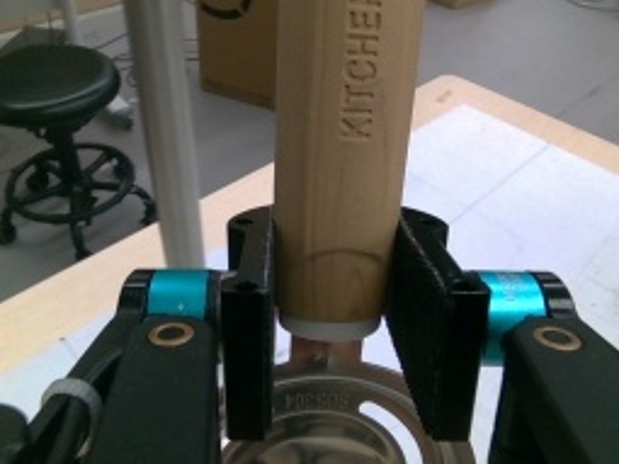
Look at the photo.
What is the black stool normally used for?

Sitting on

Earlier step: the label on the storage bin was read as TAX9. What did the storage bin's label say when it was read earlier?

TAX9

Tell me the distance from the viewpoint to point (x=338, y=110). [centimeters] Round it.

Roughly 8 centimetres from the viewpoint.

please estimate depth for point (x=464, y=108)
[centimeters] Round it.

The camera is 74 centimetres from point (x=464, y=108).

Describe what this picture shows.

A black gripper with teal parts holds the wooden handle of a metal kitchen utensil above a white-covered table, with a black stool and a cardboard box in the background.

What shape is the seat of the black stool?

The seat of the stool is round.

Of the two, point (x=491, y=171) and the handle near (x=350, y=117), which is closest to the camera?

The handle near (x=350, y=117) sits closer.

